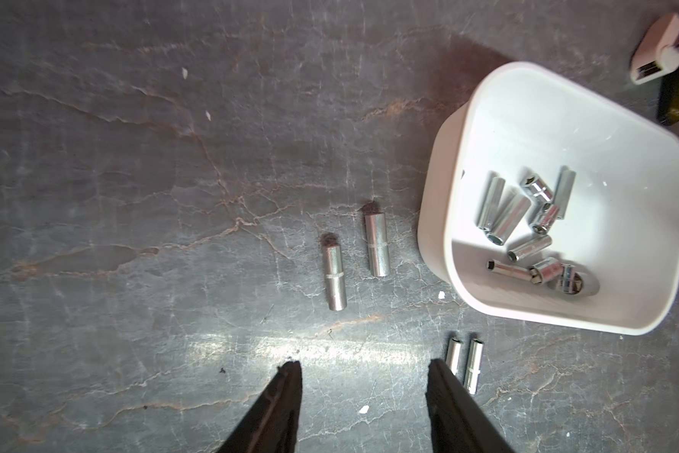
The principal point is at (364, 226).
With the camera at the origin and axes x forward, y left, z up, what are the coordinates of the short socket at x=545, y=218 in m? (0.255, -0.181, 0.008)
